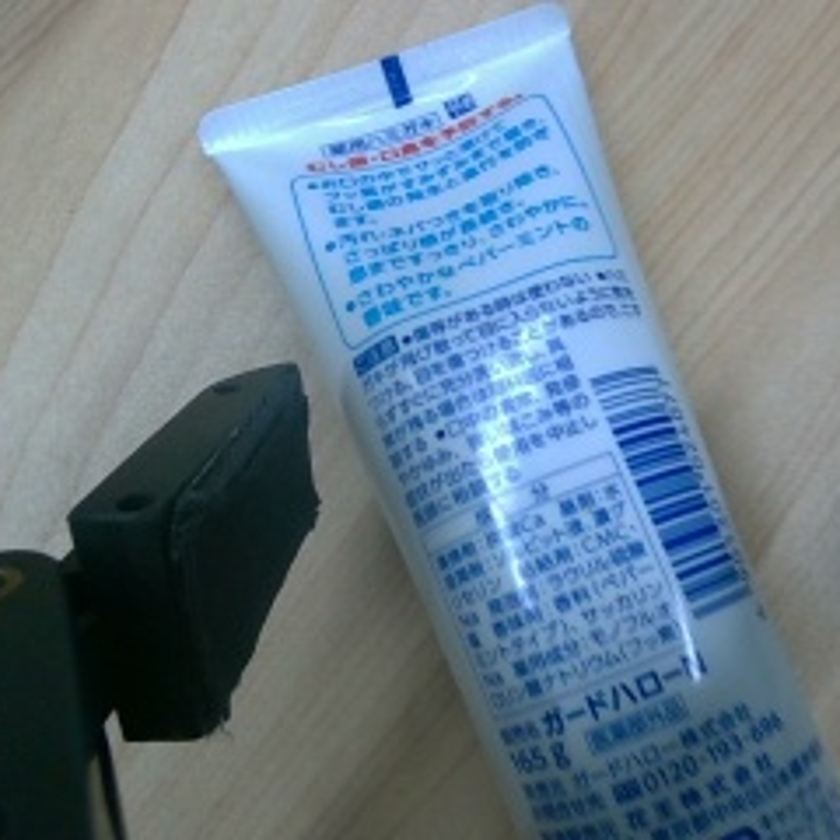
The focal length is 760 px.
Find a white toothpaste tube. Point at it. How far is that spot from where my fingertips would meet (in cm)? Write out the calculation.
Where the fingertips would meet: at (593, 434), depth ≈ 11.2 cm
White toothpaste tube: at (414, 166), depth ≈ 11.0 cm
Forward = object depth − fingertip depth = 11.0 − 11.2 = -0.2 cm
Right of the fingertips ≈ -2.6 cm
Down from the fingertips ≈ -3.9 cm
Distance = √(forward² + right² + down²) = √((-0.2)² + (-2.6)² + (-3.9)²) = 4.7 cm
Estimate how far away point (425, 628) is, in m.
0.119
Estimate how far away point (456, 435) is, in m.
0.094
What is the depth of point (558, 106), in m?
0.112
